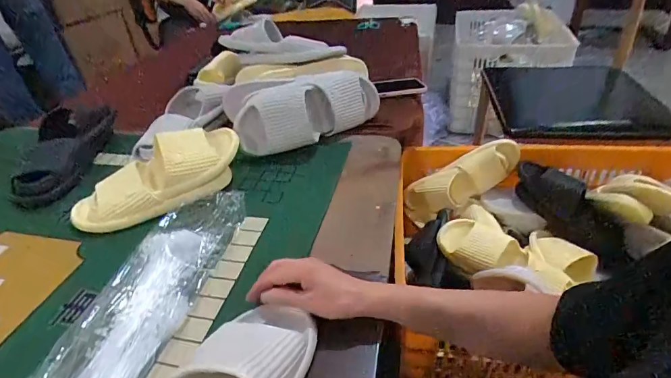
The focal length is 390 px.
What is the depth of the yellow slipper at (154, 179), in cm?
62.7
